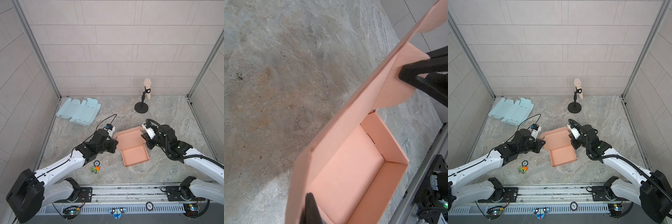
Quick one: depth of the paper box seen at (355, 182)? Answer in cm. 24.9
does pixel (285, 208) exceed 9 cm in distance from the camera
Reply YES or NO. YES.
Please report the distance between the lens and pixel (387, 89). Answer in cm. 18.8
Is pixel (268, 49) more distant from the camera than 50 cm? Reply YES or NO. NO.
From the paper box seen at (355, 182), how far is pixel (241, 167)? Answer in cm. 18.4
How far into the scene is pixel (251, 107), counting from the camera? Answer in cm. 17.7
Estimate the distance that separates pixel (268, 49) and pixel (370, 13). Answer in cm. 41.8
